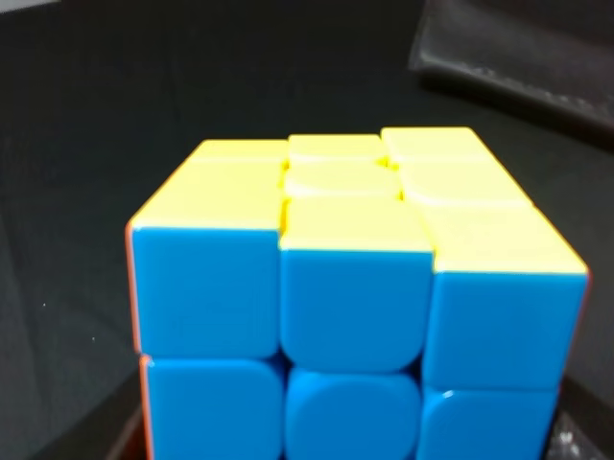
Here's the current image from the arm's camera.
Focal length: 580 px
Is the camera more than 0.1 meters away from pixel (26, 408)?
Yes
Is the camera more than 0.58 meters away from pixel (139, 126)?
No
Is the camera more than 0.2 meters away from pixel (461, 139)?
No
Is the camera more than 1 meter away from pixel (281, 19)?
No
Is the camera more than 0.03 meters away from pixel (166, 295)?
Yes
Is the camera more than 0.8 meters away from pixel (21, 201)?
No
